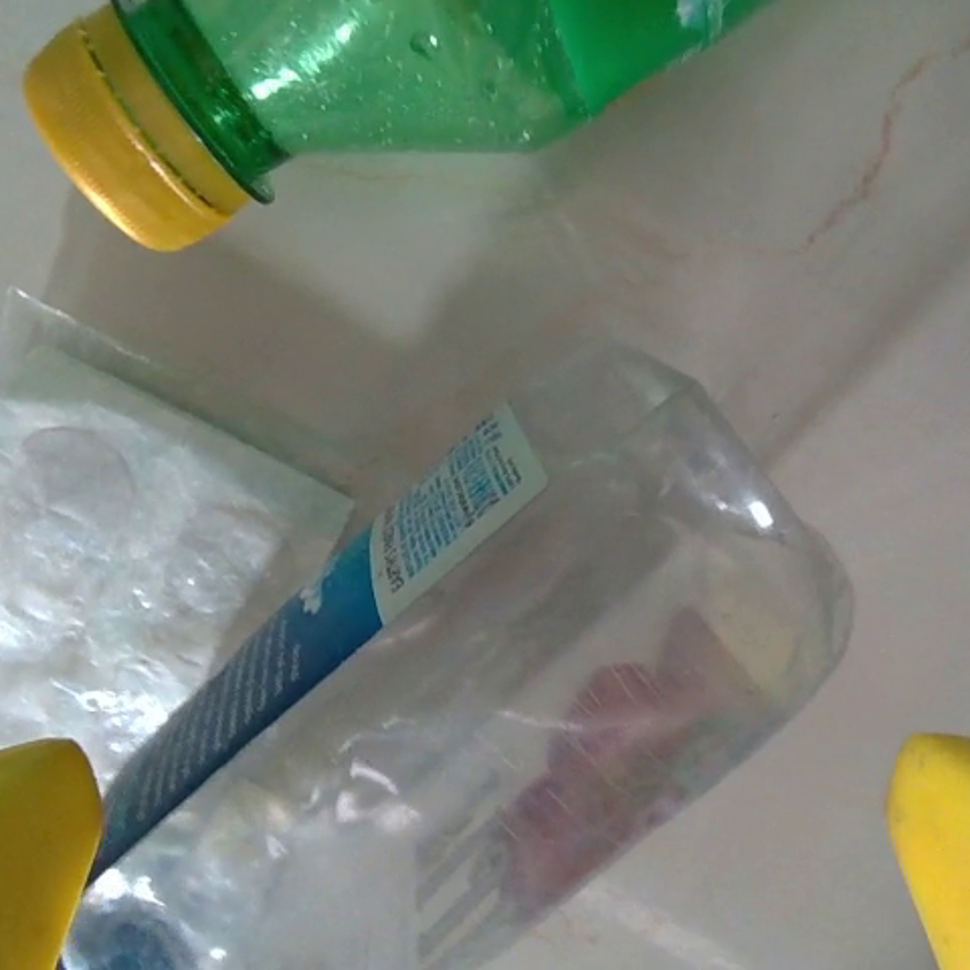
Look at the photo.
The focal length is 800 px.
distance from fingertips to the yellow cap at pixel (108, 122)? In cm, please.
9.4 cm

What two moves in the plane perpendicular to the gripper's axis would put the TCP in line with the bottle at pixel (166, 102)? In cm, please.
left: 4.1 cm, up: 7.2 cm

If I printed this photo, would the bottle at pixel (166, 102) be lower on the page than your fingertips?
no

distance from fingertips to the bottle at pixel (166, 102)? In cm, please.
9.2 cm

